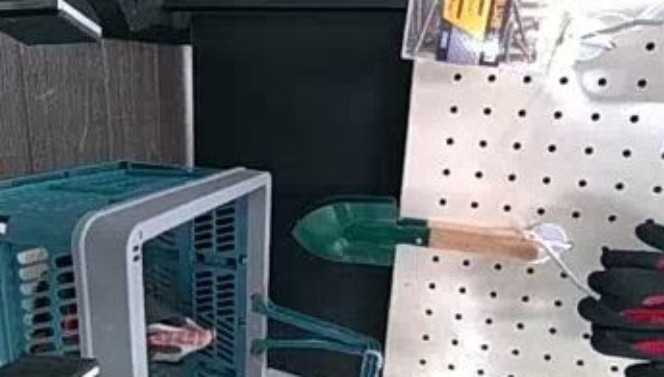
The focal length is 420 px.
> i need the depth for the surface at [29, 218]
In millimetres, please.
201 mm
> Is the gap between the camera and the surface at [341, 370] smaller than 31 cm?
no
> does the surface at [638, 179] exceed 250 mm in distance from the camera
yes
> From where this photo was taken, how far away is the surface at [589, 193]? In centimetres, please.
39.3 cm
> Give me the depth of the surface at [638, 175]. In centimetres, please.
38.5 cm
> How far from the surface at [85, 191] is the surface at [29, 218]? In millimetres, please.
95 mm
